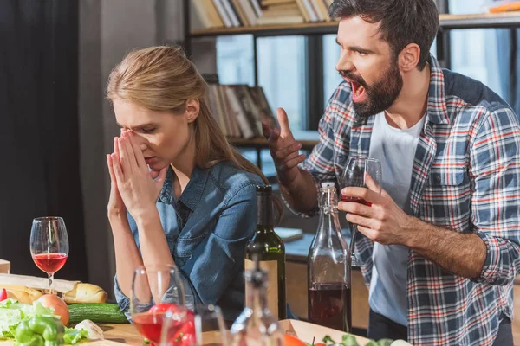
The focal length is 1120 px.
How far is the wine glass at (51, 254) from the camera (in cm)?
234.9
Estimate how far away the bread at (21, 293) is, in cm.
234.1
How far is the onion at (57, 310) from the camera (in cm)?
221.0
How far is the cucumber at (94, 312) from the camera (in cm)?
232.5
